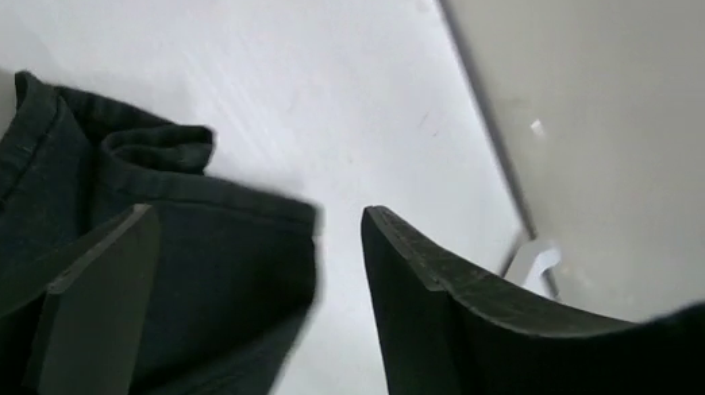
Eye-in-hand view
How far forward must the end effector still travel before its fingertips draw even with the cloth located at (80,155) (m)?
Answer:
0.063 m.
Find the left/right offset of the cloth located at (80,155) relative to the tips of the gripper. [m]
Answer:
Left 0.080 m.
